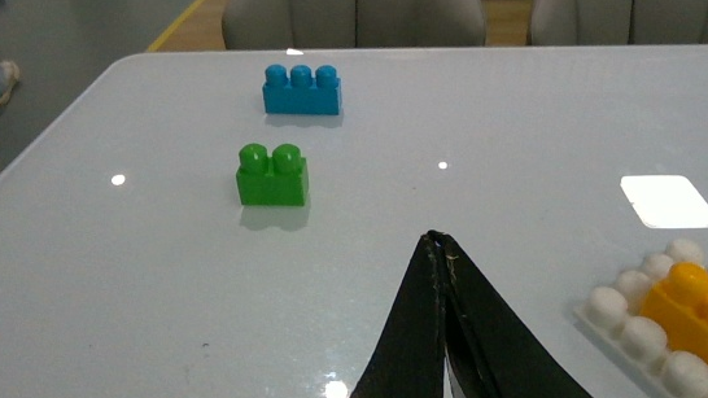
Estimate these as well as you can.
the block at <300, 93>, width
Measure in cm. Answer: 6.2cm
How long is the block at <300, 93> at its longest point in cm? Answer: 9.9cm
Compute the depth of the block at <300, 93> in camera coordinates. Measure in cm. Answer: 65.0cm
